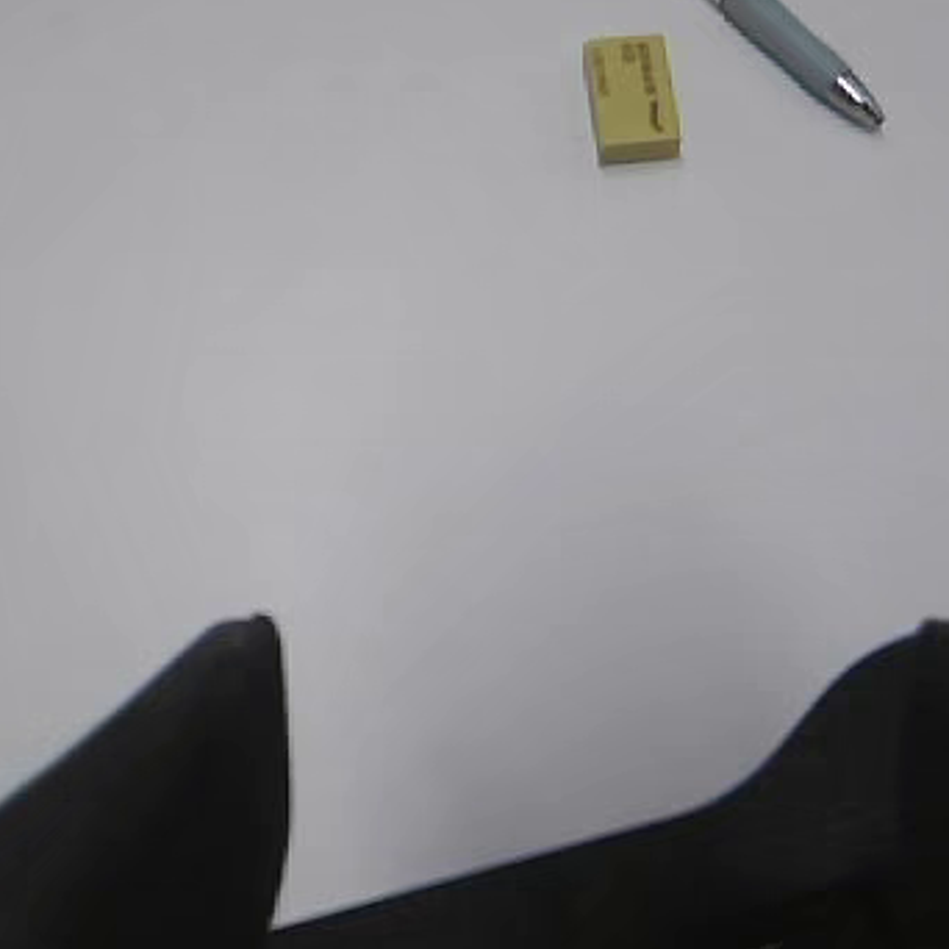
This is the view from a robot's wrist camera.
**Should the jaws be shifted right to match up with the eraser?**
Yes

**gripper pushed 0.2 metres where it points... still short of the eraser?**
Yes

